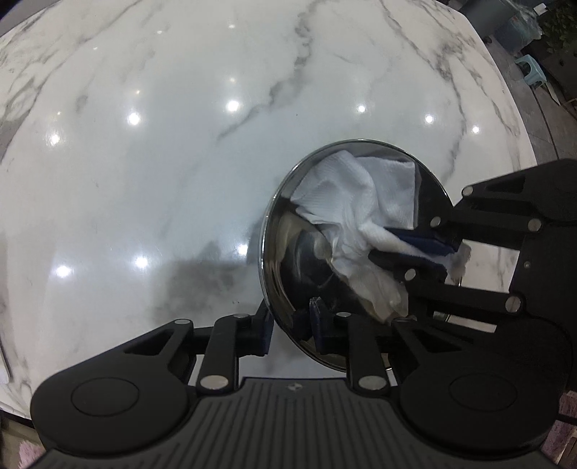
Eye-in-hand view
The spot at pixel (168, 262) is it farther from camera than the spot at pixel (384, 130)? Write 1 for yes and 0 for no.
=> 0
Estimate depth: the spot at pixel (422, 106). Answer in inches.
=> Roughly 9.7in from the viewpoint.
If you measured straight from the spot at pixel (422, 106) to the spot at pixel (384, 130) with a ruler, what would you get? Answer in inches.
=> Around 2.9in, point to point.
